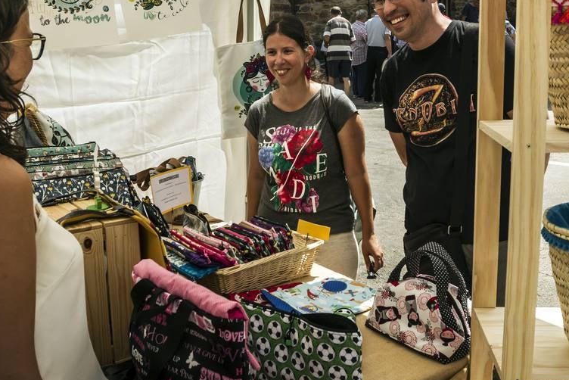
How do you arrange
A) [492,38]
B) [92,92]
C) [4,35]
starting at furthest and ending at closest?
[92,92] > [492,38] > [4,35]

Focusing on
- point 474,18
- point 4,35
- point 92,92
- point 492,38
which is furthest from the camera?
point 474,18

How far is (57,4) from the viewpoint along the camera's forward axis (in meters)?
3.37

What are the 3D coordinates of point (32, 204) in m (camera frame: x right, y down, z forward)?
(-0.42, 0.02, 1.16)

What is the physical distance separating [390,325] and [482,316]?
279mm

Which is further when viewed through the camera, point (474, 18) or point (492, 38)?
point (474, 18)

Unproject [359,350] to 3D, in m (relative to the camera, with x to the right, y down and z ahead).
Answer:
(0.16, 0.34, 1.44)

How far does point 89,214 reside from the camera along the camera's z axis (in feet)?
5.53

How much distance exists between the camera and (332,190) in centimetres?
283

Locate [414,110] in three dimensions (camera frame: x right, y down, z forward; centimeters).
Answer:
(48, -30, 244)

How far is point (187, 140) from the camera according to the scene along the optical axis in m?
3.95

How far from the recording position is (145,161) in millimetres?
3810

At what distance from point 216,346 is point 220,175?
2.91 metres

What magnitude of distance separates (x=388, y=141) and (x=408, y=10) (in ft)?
19.4

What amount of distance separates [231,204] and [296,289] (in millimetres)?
2322

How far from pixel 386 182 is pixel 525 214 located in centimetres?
523

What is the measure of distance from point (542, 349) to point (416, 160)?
1.22 meters

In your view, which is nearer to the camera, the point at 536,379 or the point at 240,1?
the point at 536,379

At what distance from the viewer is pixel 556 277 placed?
1.26 metres

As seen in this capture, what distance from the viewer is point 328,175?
9.22 feet

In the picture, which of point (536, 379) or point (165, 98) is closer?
point (536, 379)

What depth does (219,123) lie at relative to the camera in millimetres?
4071

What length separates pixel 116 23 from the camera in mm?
3584
